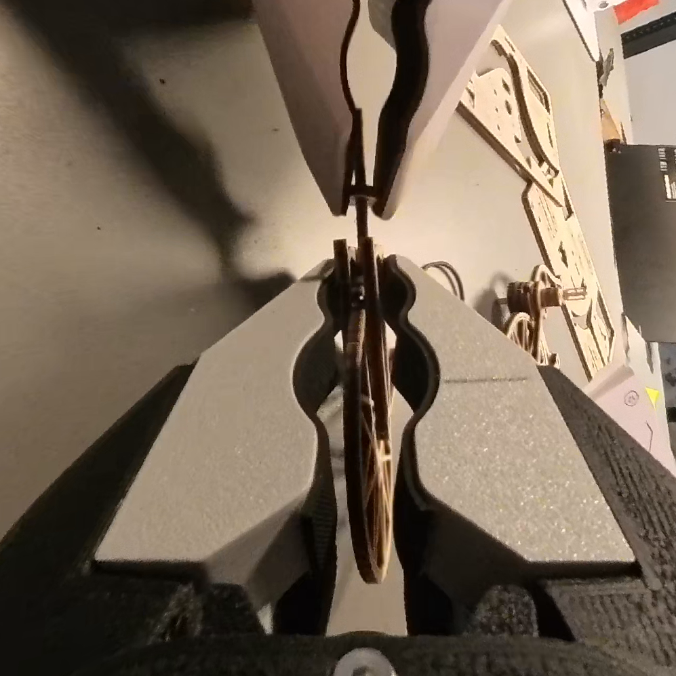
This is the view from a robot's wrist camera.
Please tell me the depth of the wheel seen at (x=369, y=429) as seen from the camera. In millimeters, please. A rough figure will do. Close to 122 mm.
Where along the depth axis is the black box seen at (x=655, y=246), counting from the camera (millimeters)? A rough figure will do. Somewhere near 579 mm.
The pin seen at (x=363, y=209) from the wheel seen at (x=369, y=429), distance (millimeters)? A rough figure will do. approx 55 mm
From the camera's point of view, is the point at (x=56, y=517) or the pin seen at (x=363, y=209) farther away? It would be the pin seen at (x=363, y=209).
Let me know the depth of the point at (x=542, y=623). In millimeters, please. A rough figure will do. About 62 mm from the camera.
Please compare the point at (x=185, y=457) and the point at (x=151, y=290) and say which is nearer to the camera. That would be the point at (x=185, y=457).
